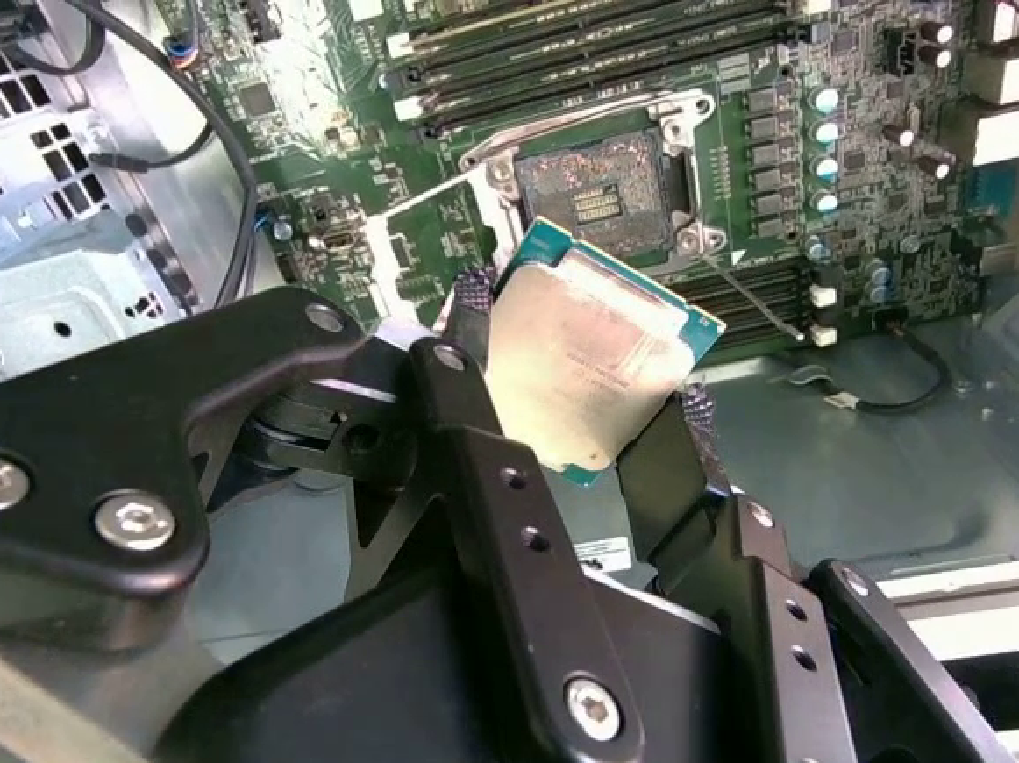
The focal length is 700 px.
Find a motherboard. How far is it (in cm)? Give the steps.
Location: (819, 153)
Endpoints: (258, 178), (1016, 178)
Size in pixels = 1016 − 258 = 758 px
Physical size ≈ 30.3 cm
Depth = focal length × physical size / size in pixels = 700 × 30.3 / 758 = 28.0 cm
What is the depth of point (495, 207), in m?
0.285
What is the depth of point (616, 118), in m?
0.270
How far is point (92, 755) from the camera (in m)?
0.057
